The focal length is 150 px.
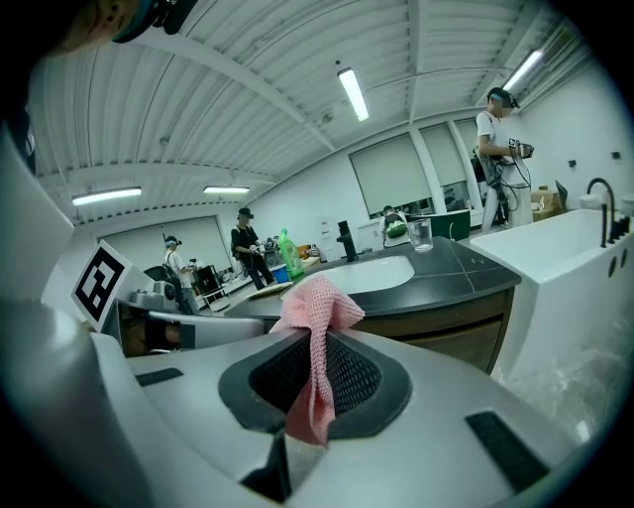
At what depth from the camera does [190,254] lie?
3.460 metres

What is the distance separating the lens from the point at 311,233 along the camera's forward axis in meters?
4.174

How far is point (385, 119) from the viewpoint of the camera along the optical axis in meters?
2.493

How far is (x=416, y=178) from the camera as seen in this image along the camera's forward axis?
288.0 centimetres

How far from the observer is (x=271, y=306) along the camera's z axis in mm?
434

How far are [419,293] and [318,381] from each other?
0.255 meters

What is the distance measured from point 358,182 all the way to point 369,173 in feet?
1.199

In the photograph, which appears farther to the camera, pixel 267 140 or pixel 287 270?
pixel 267 140

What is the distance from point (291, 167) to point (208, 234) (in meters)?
3.170

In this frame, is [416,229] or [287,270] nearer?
[416,229]

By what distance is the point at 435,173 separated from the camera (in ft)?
8.579

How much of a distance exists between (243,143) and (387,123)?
10.075 feet

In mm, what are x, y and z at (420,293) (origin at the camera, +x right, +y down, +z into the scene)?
(199, 76, 252)

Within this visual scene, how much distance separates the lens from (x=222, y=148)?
2.074 meters

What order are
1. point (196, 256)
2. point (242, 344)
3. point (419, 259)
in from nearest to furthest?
point (242, 344)
point (419, 259)
point (196, 256)

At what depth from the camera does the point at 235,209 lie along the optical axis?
4779mm

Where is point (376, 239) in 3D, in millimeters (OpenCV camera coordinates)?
(1234, -295, 2985)
